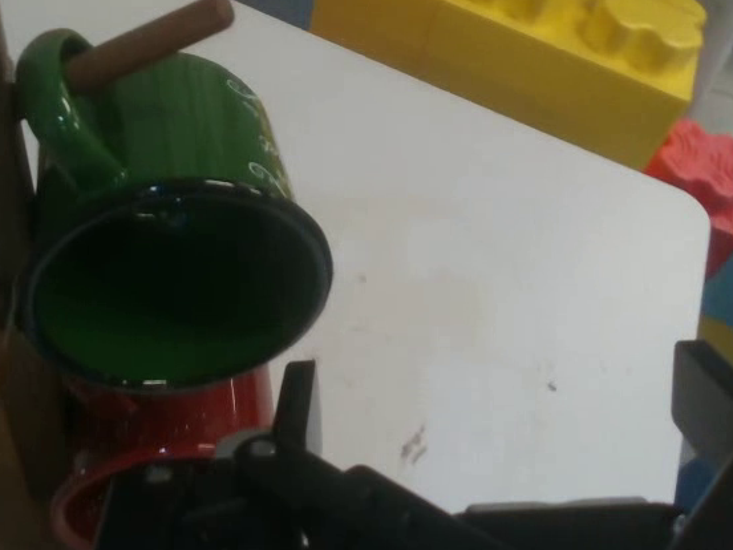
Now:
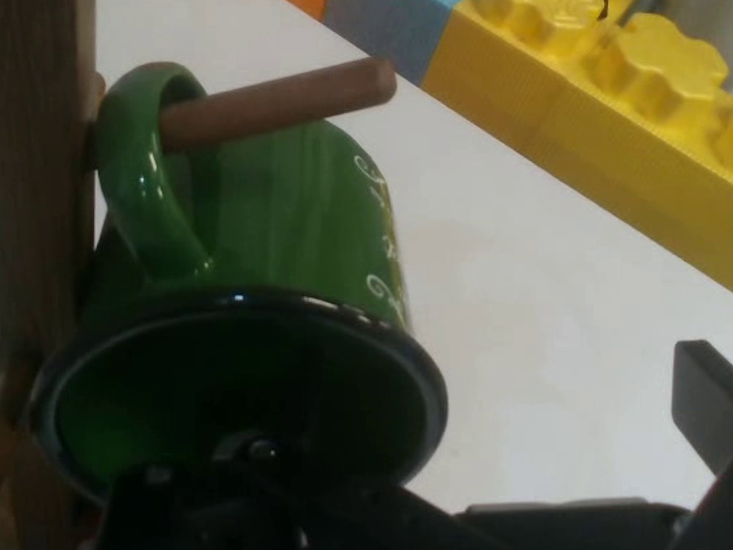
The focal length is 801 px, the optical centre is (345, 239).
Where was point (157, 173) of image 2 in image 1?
[71, 112]
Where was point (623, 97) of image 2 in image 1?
[494, 5]
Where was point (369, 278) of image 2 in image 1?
[251, 164]
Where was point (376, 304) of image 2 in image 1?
[261, 182]
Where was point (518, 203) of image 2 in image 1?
[408, 116]
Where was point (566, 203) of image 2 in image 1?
[450, 108]
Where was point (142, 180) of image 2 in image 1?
[61, 118]
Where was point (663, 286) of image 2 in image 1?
[545, 164]
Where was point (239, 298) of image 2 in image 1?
[154, 188]
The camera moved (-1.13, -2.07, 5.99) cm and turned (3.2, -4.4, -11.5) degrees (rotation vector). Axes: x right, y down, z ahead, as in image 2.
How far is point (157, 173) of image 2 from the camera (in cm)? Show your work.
Match in image 1: (71, 112)
Lens distortion: small
Corrected for the turn = (71, 112) rotated by (-3.2, 4.4, 11.5) degrees = (165, 115)
Parallax in y = 115 − 173 = -58 px
Pixels from centre = 115 − 239 = -124 px
Depth = (focal length × move down − pixels from centre × move ahead) ÷ parallax = (801 × (-2.07) − (-124) × 5.99) ÷ (-58) = (-1658.07 − (-742.76)) ÷ (-58) = -915.31 ÷ (-58) = 15.8 cm
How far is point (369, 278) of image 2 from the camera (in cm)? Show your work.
Match in image 1: (251, 164)
Lens distortion: small
Corrected for the turn = (251, 164) rotated by (-3.2, 4.4, 11.5) degrees = (325, 198)
Parallax in y = 198 − 278 = -80 px
Pixels from centre = 198 − 239 = -41 px
Depth = (focal length × move down − pixels from centre × move ahead) ÷ parallax = (801 × (-2.07) − (-41) × 5.99) ÷ (-80) = (-1658.07 − (-245.59)) ÷ (-80) = -1412.48 ÷ (-80) = 17.7 cm
